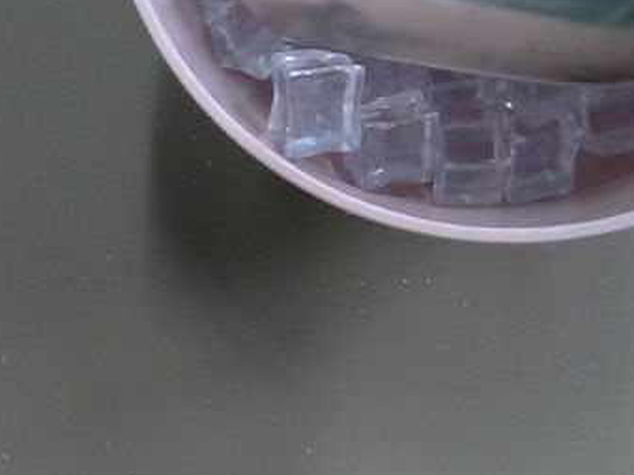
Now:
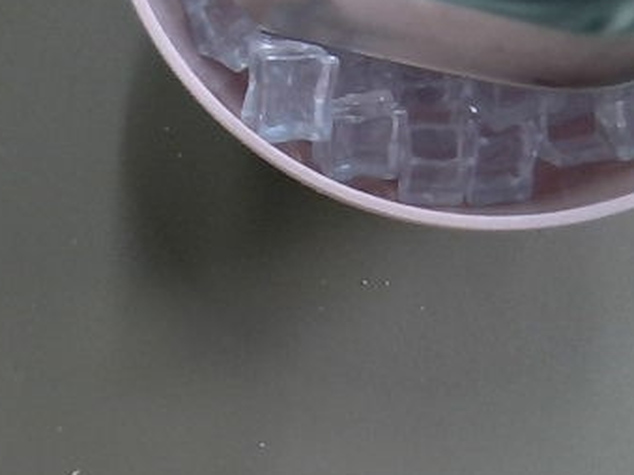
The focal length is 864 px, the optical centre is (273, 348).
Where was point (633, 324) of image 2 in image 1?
out of view
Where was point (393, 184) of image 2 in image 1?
[428, 186]
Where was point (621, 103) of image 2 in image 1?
out of view
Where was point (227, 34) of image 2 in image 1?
[249, 45]
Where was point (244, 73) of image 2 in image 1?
[269, 82]
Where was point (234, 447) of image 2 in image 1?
[281, 455]
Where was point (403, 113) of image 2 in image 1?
[434, 115]
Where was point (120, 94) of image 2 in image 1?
[146, 103]
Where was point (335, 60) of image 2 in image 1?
[361, 69]
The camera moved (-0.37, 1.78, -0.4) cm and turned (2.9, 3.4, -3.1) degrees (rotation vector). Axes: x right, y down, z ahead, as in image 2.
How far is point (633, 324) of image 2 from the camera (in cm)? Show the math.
Match in image 1: out of view, so can't triangulate
Depth ≈ 30.7 cm
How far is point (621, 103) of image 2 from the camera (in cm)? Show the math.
Match in image 1: out of view, so can't triangulate
Depth ≈ 24.1 cm
